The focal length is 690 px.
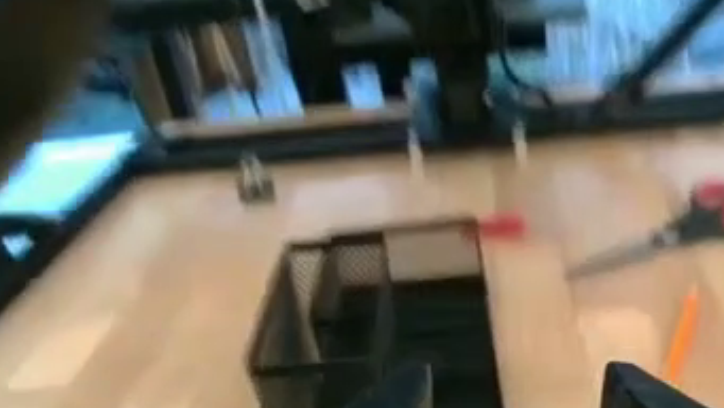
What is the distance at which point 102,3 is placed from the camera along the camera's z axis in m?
0.160

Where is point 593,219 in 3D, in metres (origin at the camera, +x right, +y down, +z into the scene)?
(0.187, 0.012, 0.538)

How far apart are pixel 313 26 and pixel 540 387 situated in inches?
29.54

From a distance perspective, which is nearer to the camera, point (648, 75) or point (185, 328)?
point (185, 328)

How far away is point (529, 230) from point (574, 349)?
156 millimetres

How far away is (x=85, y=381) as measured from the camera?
0.462 m

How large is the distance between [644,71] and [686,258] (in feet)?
0.899

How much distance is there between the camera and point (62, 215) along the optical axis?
2.184ft

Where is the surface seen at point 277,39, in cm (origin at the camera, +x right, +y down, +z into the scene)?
(-11.5, -23.2, 103.4)

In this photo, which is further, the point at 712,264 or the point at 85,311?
the point at 85,311

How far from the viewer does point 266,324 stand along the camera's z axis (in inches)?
12.16

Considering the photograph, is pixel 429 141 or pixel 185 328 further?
pixel 429 141

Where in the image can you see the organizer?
(387, 347)

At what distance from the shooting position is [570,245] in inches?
20.06

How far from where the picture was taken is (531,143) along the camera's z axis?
700 mm

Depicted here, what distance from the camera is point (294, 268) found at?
0.364 meters

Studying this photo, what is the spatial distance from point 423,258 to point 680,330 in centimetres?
17.7

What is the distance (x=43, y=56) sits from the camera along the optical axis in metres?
0.150
